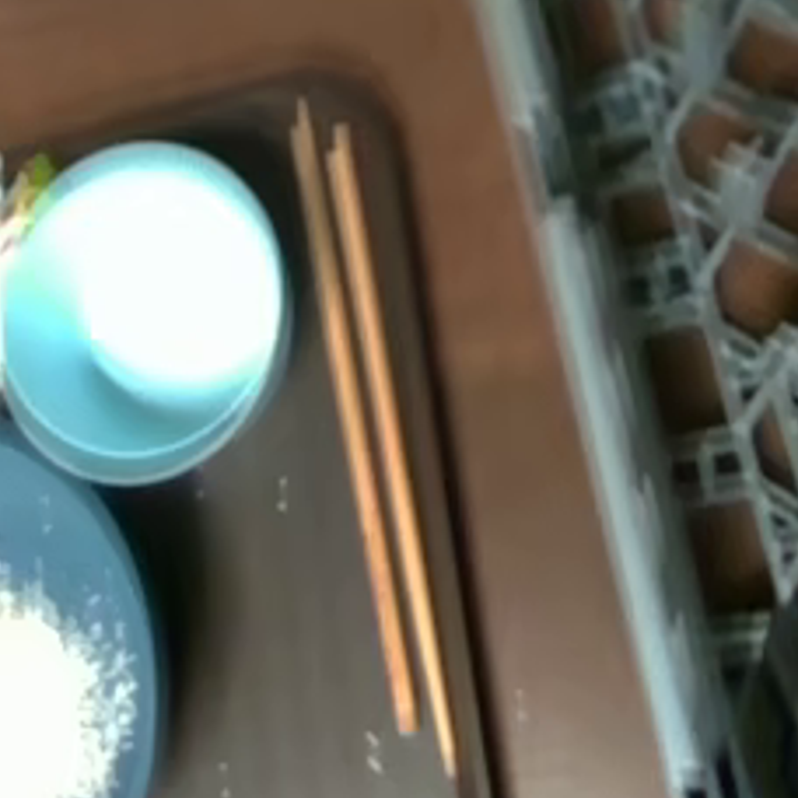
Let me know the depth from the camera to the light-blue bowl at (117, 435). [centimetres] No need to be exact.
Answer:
approx. 44 cm
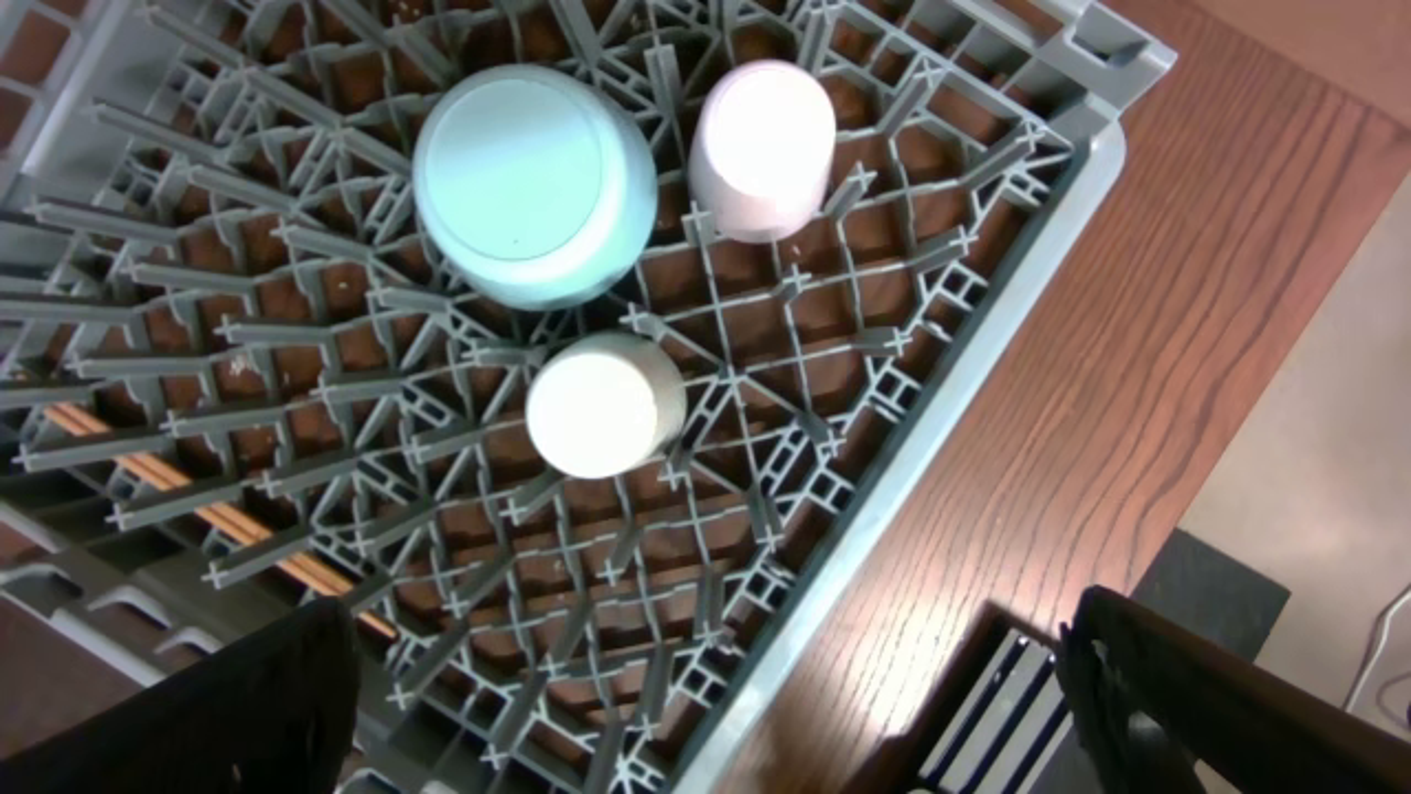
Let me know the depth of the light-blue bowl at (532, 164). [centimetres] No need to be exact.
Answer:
approx. 32 cm
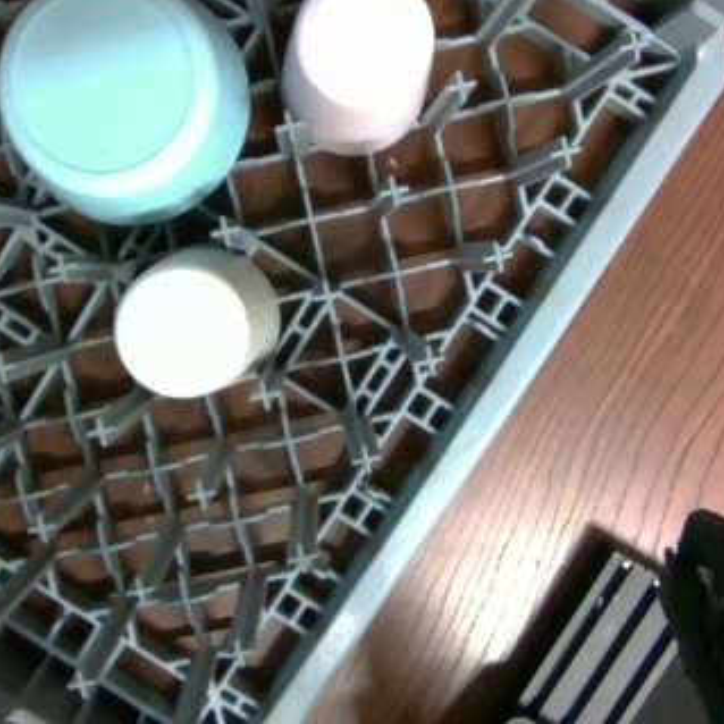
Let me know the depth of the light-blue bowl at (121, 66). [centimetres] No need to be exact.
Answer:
approx. 32 cm
